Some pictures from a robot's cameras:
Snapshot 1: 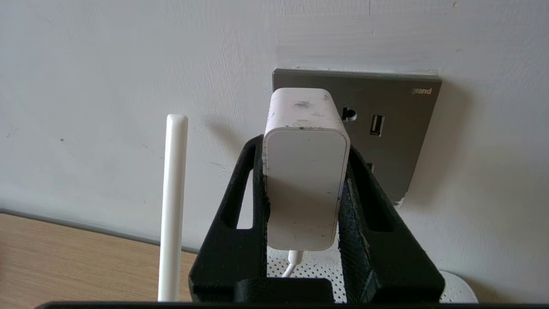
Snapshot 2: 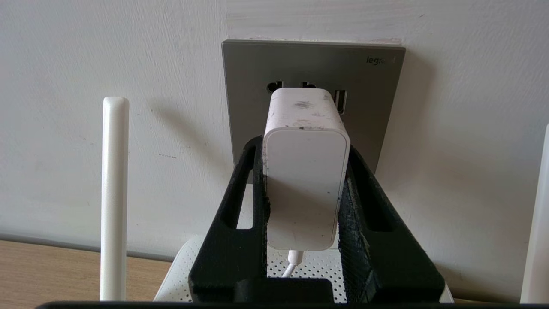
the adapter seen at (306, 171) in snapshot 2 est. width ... 29 mm.
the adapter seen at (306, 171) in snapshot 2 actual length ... 71 mm.
